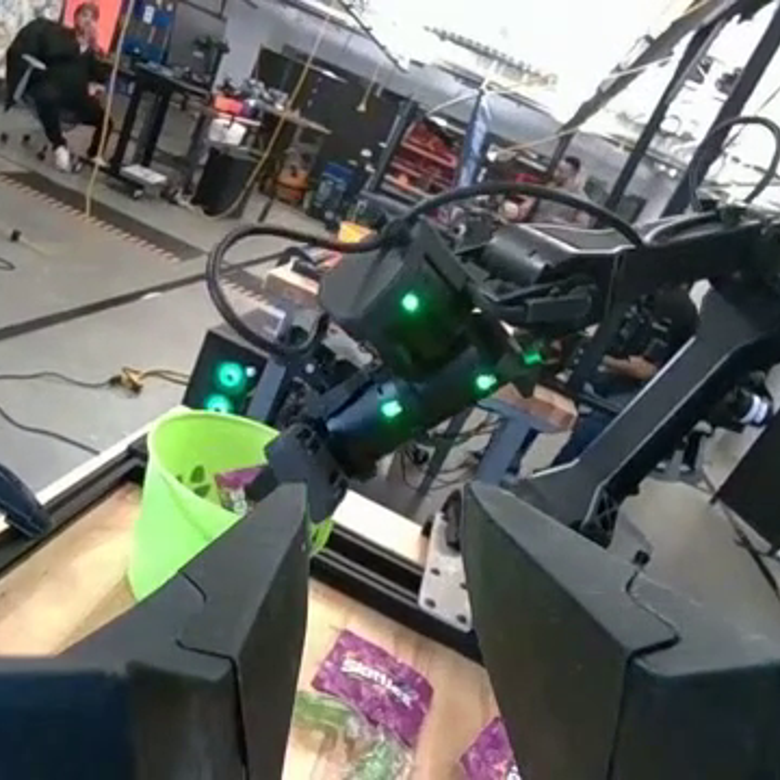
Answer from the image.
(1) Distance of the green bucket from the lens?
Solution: 565 millimetres
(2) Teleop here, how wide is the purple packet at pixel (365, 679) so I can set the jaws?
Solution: 82 millimetres
